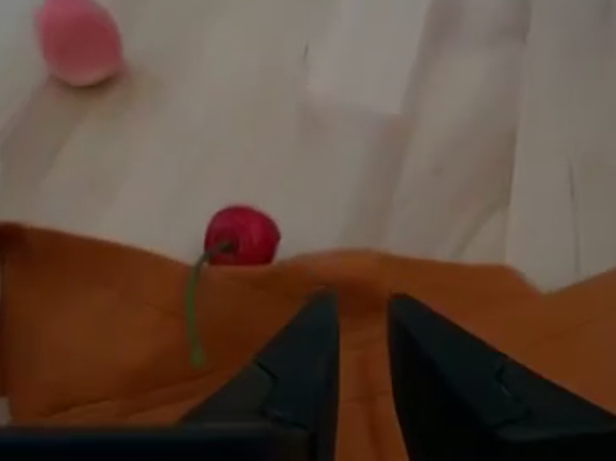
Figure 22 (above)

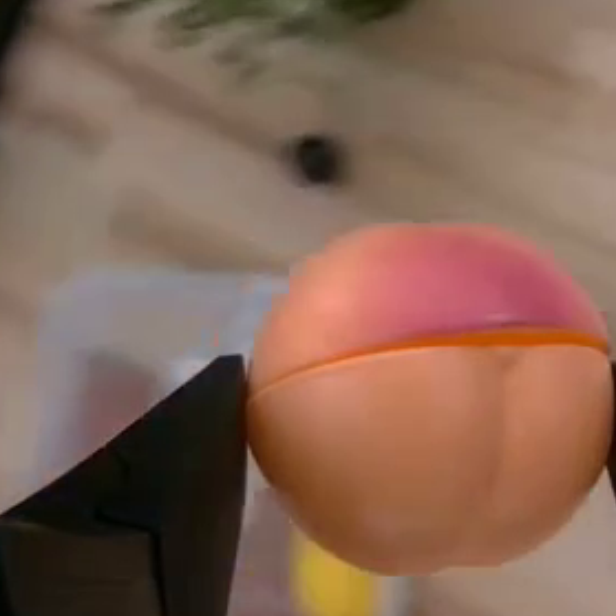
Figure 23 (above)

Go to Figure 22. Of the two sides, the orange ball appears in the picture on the left.
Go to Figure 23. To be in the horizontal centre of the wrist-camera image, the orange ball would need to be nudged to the left.
